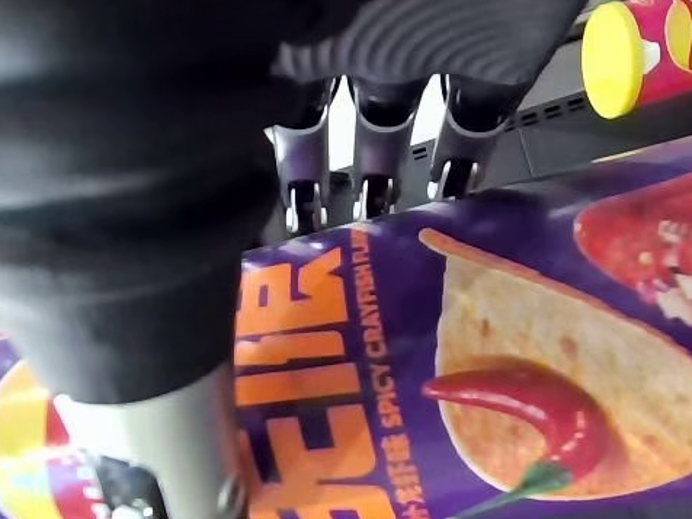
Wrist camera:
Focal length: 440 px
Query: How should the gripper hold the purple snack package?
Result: Gently, without crushing it.
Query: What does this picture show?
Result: A close-up wrist view shows dark mechanical fingers by a purple package picturing a chip and a red chili pepper, with a yellow-capped red container at the upper right.
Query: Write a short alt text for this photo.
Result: A black robotic hand reaches over a purple snack package with orange lettering.
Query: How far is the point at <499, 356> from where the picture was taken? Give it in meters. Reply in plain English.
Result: I'd say 0.090 metres.
